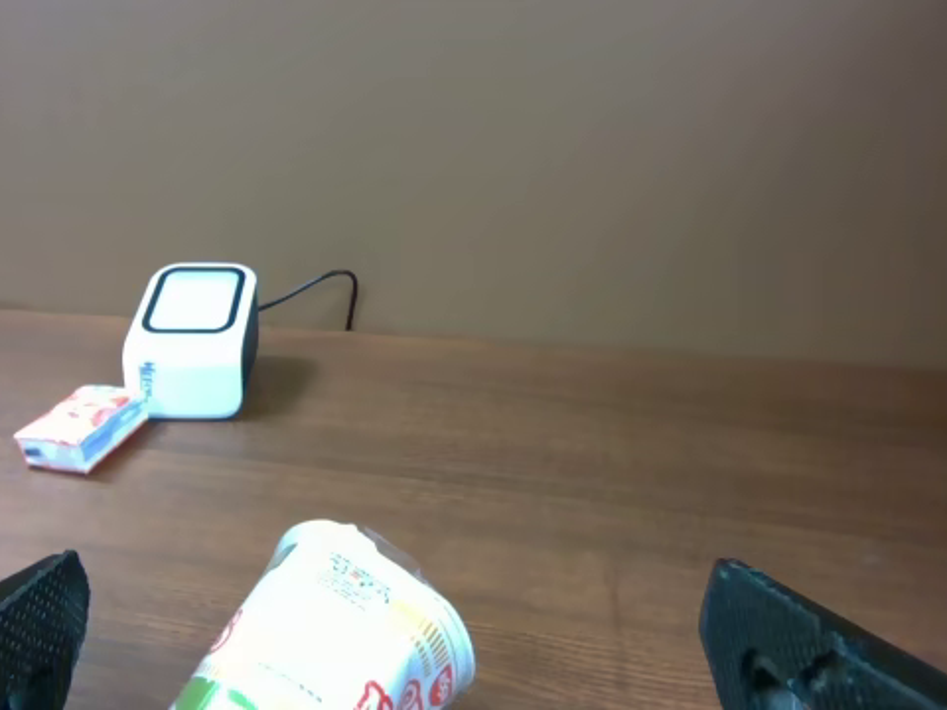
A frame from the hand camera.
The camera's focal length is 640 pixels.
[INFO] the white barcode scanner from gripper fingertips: 42 cm
